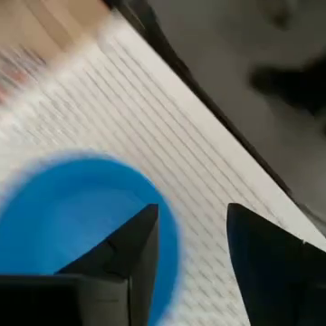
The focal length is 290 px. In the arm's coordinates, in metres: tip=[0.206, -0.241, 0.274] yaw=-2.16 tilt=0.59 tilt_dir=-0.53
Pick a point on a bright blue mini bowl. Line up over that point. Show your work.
Bright blue mini bowl: at (69, 222)
Where the gripper would land: (178, 228)
Error right in the picture ≈ -0.081 m
Error up in the picture ≈ 0.004 m
Picture right, in the arm's axes = (cos(yaw), sin(yaw)) = (cos(-2.16), sin(-2.16)) = (-0.556, -0.831)
Picture up, in the arm's axes = (-sin(yaw), cos(yaw)) = (0.831, -0.556)
Move = error right · picture right + error up · picture up = -0.081 · (-0.556, -0.831) + 0.004 · (0.831, -0.556) = (0.048, 0.065) m
Target = tip + move = (0.206, -0.241) + (0.048, 0.065) = (0.254, -0.176) m
Distance to move = √(0.048² + 0.065²) = 0.081 m
Already lined up (within 0.02 m)? 0.081 ≥ 0.02, so no
